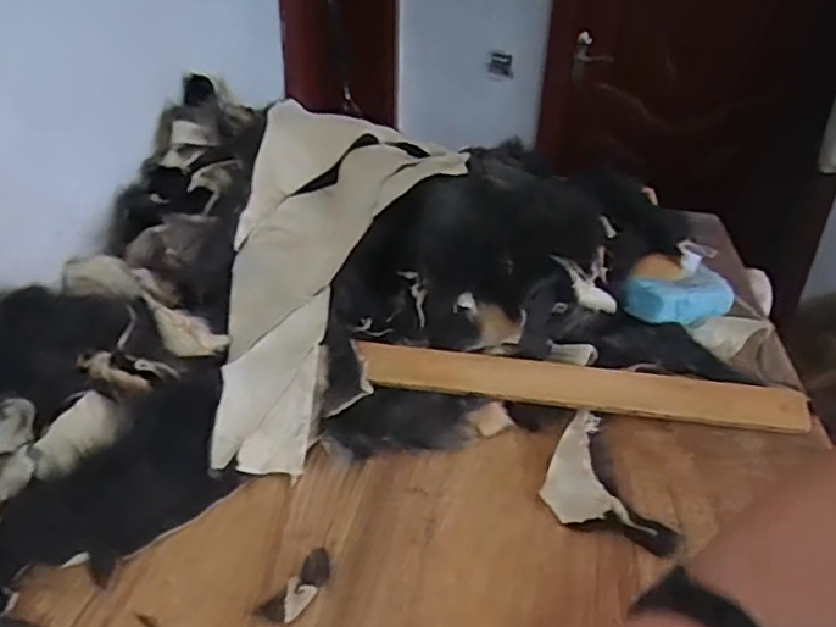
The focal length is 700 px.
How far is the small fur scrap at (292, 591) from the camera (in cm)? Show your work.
Endpoints: (328, 552), (262, 619)
Real span ≈ 7.2 cm
Span in pixels = sqrt((328 - 262)^2 + (619 - 552)^2) = 94 px
Distance = focal length * real span / span in pixels = 700 * 7.2 / 94 = 53.6 cm
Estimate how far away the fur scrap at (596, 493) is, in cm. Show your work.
Endpoints: (574, 415), (671, 555)
Real span ≈ 15.4 cm
Span in pixels = sqrt((671 - 574)^2 + (555 - 415)^2) = 170 px
Distance = focal length * real span / span in pixels = 700 * 15.4 / 170 = 63.4 cm
